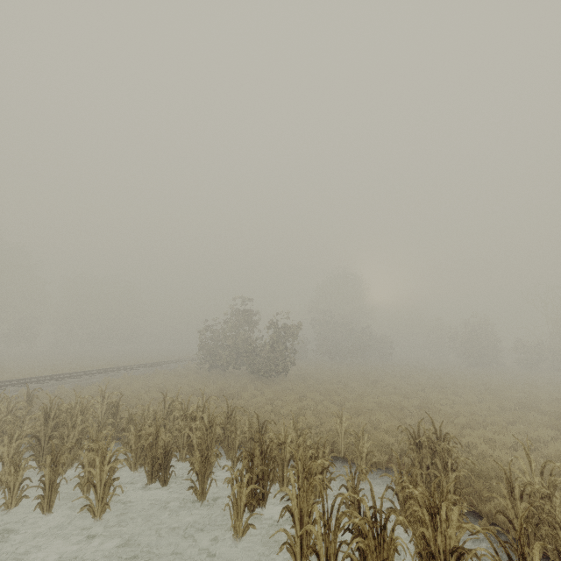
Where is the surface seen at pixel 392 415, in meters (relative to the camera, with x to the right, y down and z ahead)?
(4.96, 6.00, 12.44)

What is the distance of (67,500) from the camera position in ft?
22.5

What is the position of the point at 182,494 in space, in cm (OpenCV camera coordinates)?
(-249, 546, 714)

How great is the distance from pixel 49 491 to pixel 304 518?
5.70 meters

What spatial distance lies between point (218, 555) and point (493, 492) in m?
6.34

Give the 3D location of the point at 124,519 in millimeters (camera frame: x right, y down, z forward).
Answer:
(-3462, 5316, 6242)

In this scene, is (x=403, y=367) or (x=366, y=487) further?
(x=403, y=367)

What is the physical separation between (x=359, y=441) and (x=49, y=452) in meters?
8.80

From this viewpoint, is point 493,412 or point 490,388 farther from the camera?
point 490,388

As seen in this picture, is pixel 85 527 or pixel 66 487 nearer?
pixel 85 527

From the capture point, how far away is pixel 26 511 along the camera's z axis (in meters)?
6.43

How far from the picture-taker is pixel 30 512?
640 centimetres

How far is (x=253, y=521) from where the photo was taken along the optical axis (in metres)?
6.20

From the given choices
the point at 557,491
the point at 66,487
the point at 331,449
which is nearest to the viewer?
the point at 557,491

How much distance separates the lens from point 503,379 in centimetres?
2645

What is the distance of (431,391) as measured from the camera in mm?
17594

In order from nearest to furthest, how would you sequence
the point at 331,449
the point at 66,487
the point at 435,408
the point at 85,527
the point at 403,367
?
1. the point at 85,527
2. the point at 66,487
3. the point at 331,449
4. the point at 435,408
5. the point at 403,367

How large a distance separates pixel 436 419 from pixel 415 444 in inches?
250

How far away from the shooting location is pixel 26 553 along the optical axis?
17.3 feet

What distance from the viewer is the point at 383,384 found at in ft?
68.0

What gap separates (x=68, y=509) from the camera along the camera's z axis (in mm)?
6523
